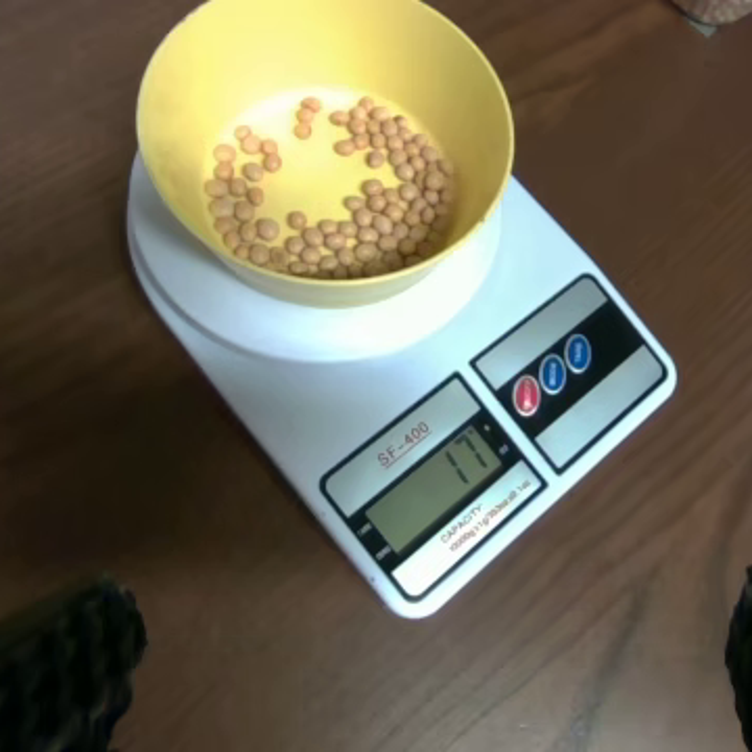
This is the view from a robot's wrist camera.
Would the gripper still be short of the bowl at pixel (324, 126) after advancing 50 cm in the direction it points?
No
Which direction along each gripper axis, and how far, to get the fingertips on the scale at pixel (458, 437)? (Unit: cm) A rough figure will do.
Measured from the fingertips in the end effector's frame, the scale at pixel (458, 437) lies 1 cm to the right, 6 cm down and 15 cm forward.
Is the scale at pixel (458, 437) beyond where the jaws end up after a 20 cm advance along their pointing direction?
No
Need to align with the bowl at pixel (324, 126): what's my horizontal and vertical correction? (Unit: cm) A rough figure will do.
Move the gripper 5 cm to the left and 4 cm up.
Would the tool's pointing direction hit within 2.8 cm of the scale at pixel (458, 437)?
No
